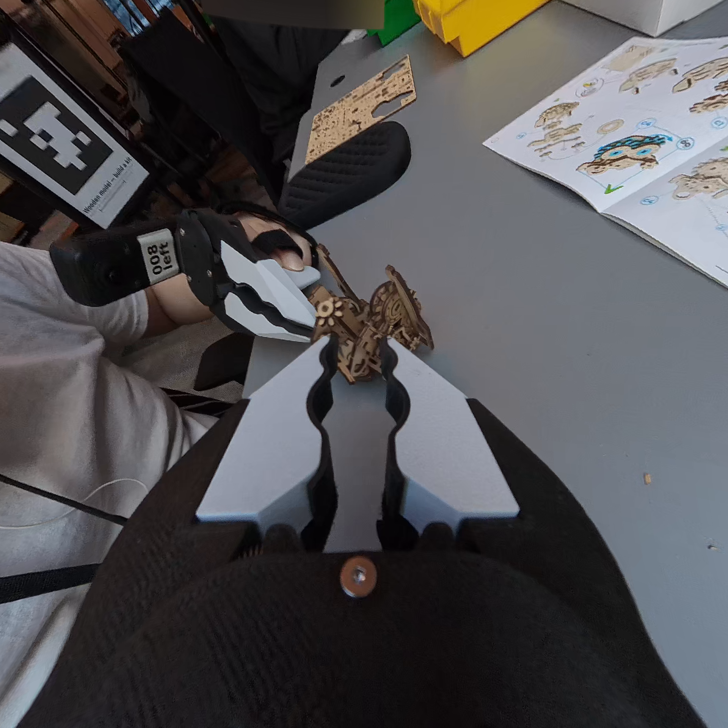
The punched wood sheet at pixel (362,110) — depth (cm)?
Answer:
The camera sees the punched wood sheet at pixel (362,110) at a depth of 46.4 cm.
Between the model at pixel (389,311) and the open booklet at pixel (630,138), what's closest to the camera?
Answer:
Of the two, the model at pixel (389,311) and the open booklet at pixel (630,138), the one nearest the camera is the model.
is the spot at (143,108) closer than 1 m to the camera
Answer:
No
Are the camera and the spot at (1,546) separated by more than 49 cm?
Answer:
No
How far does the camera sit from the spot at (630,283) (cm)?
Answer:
The depth of the spot at (630,283) is 17.3 cm.
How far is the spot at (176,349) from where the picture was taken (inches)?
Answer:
Looking through the camera, the spot at (176,349) is about 75.2 in away.
